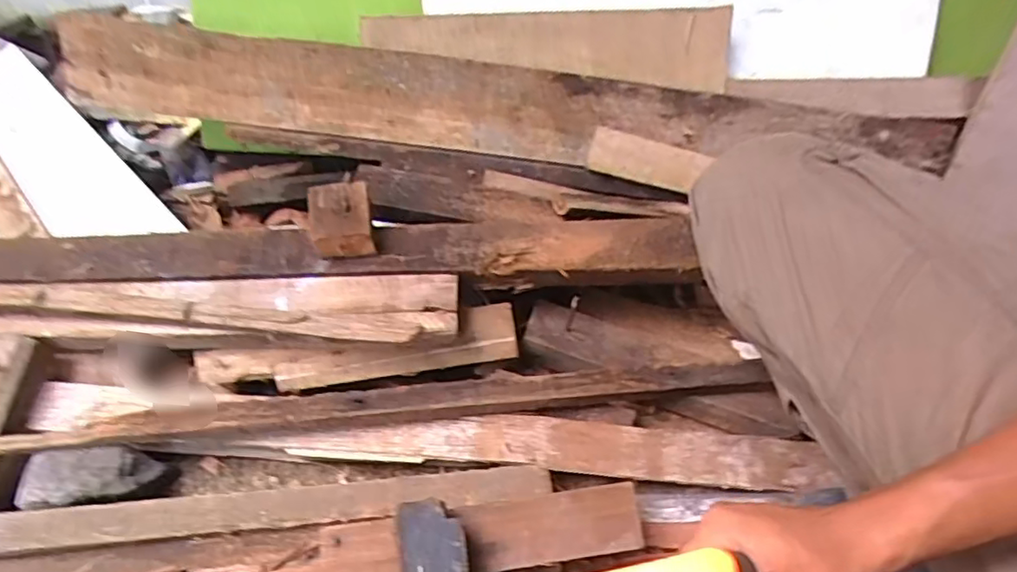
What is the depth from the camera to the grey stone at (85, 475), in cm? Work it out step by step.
Opposite edges: (16, 485), (175, 470)
Physical span across the view ≈ 15.7 cm
Span in the image = sqrt((175 - 16)^2 + (485 - 470)^2) = 160 px
Focal length ≈ 610 px
Distance from the camera = focal length * physical span / span in the image = 610 * 15.7 / 160 = 59.9 cm
